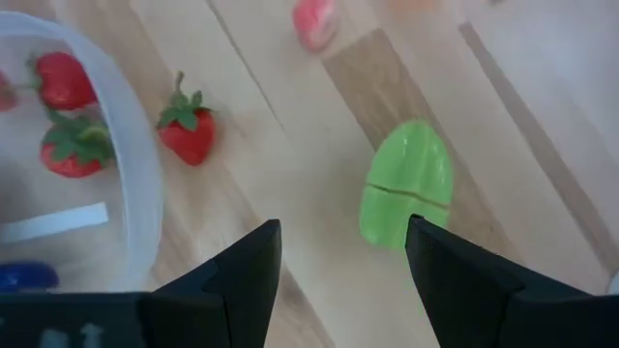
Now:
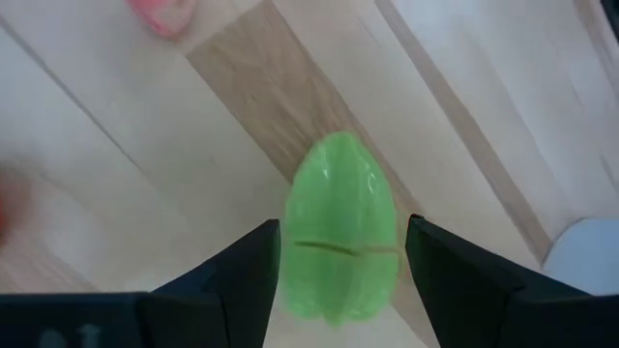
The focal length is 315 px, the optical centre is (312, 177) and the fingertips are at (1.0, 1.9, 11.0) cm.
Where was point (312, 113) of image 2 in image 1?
[400, 105]
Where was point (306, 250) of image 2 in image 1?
[378, 192]
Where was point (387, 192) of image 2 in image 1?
[445, 162]
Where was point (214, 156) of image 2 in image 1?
[327, 125]
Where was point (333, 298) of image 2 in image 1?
[393, 226]
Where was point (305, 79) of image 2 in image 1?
[398, 82]
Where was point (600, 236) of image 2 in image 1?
out of view
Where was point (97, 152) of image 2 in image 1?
[260, 112]
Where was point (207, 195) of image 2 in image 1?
[318, 151]
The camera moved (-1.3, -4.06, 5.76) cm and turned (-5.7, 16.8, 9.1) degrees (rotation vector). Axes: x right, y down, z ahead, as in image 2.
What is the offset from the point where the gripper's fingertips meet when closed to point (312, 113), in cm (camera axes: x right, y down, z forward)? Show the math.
Same point in image 1: (400, 105)
Lens distortion: small
Without the rotation = (400, 105) rotated by (5.7, -16.8, -9.1) degrees = (292, 68)
Shift in y = 68 - 113 = -45 px
Pixels from centre = 68 - 177 = -109 px
Depth = (focal length * move down - pixels from centre * move ahead) / shift = (315 * (-4.06) - (-109) * 5.76) / (-45) = (-1278.9 - (-627.84)) / (-45) = -651.06 / (-45) = 14.5 cm
Right of the camera = (x - centre x) * depth / focal length = (312 - 312) * 14.5 / 315 = 0.0 cm
Down from the camera = (y - centre y) * depth / focal length = (113 - 177) * 14.5 / 315 = -2.9 cm
Offset = (right, down, depth) - fingertips = (0.0, -2.9, 14.5) - (1.0, 1.9, 11.0) = (-1.0, -4.8, 3.5) cm
Between the fingers? no
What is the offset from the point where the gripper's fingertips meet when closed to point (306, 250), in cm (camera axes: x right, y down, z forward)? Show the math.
Same point in image 1: (378, 192)
Lens distortion: small
Without the rotation = (378, 192) rotated by (5.7, -16.8, -9.1) degrees = (284, 157)
Shift in y = 157 - 250 = -93 px
Pixels from centre = 157 - 177 = -20 px
Depth = (focal length * move down - pixels from centre * move ahead) / shift = (315 * (-4.06) - (-20) * 5.76) / (-93) = (-1278.9 - (-115.2)) / (-93) = -1163.7 / (-93) = 12.5 cm
Right of the camera = (x - centre x) * depth / focal length = (306 - 312) * 12.5 / 315 = -0.2 cm
Down from the camera = (y - centre y) * depth / focal length = (250 - 177) * 12.5 / 315 = 2.9 cm
Offset = (right, down, depth) - fingertips = (-0.2, 2.9, 12.5) - (1.0, 1.9, 11.0) = (-1.2, 1.0, 1.5) cm
Between the fingers? maybe
